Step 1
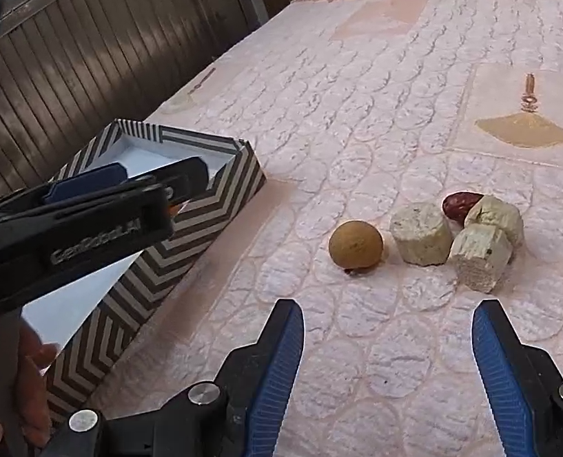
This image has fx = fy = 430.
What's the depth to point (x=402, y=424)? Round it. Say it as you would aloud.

Sixteen centimetres

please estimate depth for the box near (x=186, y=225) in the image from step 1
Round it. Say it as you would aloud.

Twenty-seven centimetres

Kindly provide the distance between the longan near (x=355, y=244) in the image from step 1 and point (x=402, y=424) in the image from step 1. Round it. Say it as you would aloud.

Nine centimetres

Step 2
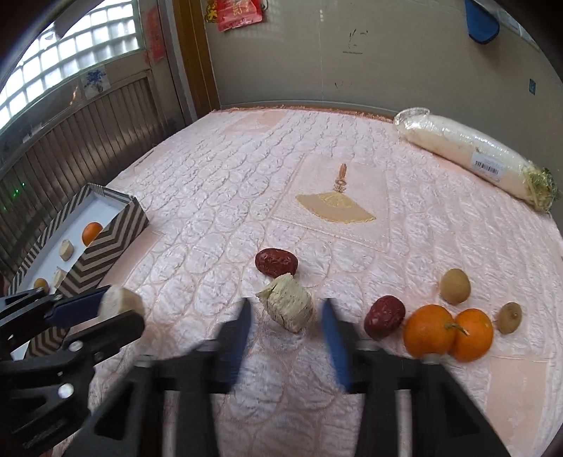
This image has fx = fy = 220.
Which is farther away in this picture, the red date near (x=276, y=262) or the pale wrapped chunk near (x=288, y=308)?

The red date

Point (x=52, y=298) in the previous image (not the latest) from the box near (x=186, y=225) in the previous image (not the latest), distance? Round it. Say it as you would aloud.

Fifteen centimetres

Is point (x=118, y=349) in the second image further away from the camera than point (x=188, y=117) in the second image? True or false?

False

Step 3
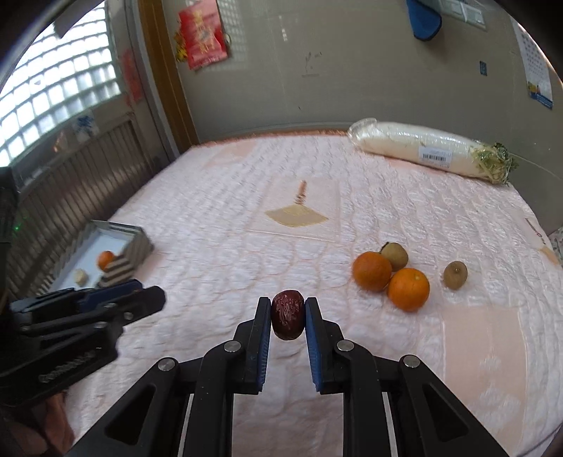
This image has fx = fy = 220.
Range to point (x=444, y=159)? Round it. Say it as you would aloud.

Twenty-six centimetres

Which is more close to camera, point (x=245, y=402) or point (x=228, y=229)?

Point (x=245, y=402)

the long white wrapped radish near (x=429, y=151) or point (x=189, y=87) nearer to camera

The long white wrapped radish near (x=429, y=151)

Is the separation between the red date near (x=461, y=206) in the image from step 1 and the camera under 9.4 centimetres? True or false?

False

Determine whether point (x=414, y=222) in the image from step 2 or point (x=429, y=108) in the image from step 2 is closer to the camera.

Point (x=414, y=222) in the image from step 2

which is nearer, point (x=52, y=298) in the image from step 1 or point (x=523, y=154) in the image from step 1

Point (x=523, y=154) in the image from step 1

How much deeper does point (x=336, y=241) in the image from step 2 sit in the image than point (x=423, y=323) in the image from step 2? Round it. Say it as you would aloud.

Seven centimetres

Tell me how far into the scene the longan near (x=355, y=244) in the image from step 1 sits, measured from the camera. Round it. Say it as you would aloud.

Twenty-one centimetres

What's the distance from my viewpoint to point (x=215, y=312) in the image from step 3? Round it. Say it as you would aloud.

Eighteen centimetres

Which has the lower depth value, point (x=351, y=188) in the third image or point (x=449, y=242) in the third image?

Point (x=449, y=242) in the third image

